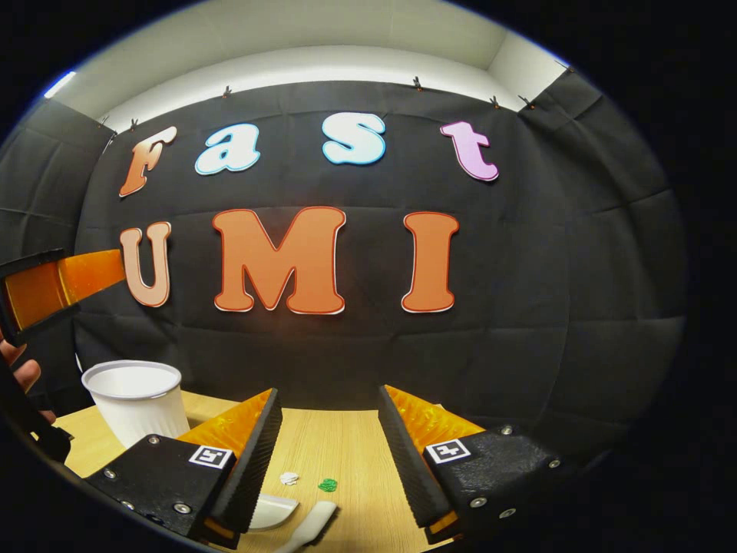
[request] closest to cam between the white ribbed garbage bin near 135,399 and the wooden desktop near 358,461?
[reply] white ribbed garbage bin
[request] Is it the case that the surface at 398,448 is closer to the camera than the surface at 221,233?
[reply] Yes
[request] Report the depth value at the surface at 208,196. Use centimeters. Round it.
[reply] 57
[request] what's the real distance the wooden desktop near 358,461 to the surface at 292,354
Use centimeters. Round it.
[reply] 37
